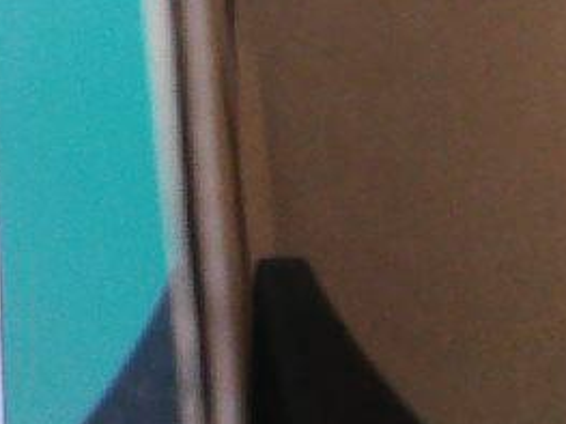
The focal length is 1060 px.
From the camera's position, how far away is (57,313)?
0.557 m

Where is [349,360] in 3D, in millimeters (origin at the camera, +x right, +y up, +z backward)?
(6, -13, -96)

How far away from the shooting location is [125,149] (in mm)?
463

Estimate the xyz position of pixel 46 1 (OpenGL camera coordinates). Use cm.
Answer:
(-10.6, 9.4, -46.6)

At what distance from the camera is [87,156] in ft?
1.597

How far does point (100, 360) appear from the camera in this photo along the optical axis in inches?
21.23

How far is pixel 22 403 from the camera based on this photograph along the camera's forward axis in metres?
0.620

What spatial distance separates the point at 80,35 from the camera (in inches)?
17.97

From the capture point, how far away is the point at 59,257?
0.536 m

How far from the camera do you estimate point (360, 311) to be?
181 mm

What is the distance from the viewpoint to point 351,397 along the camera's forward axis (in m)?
0.090
